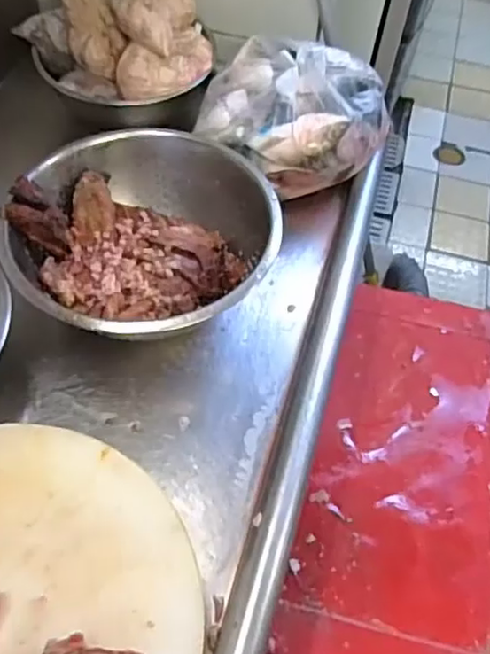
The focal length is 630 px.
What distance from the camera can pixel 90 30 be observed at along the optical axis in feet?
3.107

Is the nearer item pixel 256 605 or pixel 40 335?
pixel 256 605

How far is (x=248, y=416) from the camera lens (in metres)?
0.770

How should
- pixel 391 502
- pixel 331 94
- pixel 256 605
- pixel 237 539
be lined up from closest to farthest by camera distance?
pixel 256 605 → pixel 237 539 → pixel 331 94 → pixel 391 502

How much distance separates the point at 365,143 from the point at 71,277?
18.39 inches

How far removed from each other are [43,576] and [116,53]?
74.7cm

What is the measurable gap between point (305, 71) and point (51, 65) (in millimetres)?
411

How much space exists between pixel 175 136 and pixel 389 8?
650mm

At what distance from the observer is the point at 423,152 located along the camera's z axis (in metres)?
2.505

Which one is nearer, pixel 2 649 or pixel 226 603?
pixel 2 649

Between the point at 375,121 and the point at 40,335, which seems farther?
the point at 375,121

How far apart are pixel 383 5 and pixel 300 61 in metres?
0.420

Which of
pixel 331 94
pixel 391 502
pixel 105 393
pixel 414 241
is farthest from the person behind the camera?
pixel 414 241

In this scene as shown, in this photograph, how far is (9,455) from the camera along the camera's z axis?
62.7 centimetres

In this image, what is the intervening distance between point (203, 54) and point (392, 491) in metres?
0.741

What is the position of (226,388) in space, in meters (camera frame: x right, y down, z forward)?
(-0.023, 0.077, 0.796)

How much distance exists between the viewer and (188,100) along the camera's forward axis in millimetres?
1060

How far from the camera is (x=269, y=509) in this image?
67.5 cm

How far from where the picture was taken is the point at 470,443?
1073 mm

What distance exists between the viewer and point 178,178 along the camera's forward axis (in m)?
0.880

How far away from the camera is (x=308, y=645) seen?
0.874m

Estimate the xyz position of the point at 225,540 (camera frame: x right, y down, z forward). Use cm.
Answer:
(-2.1, 22.6, 67.9)

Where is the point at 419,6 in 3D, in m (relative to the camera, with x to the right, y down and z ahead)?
(0.562, -1.032, 2.024)
